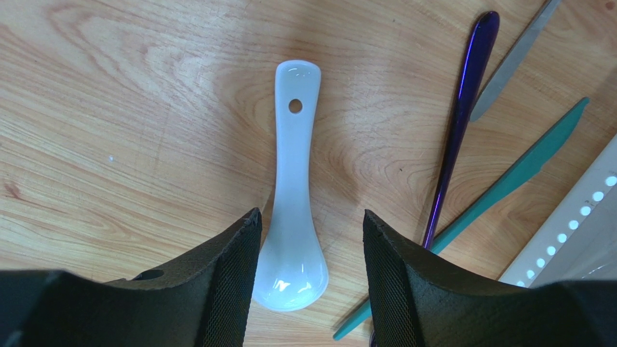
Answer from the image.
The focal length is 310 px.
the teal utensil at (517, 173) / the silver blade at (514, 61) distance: 6cm
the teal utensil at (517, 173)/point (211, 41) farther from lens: the teal utensil at (517, 173)
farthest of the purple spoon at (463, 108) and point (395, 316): the purple spoon at (463, 108)
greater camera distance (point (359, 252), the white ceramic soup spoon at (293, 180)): point (359, 252)
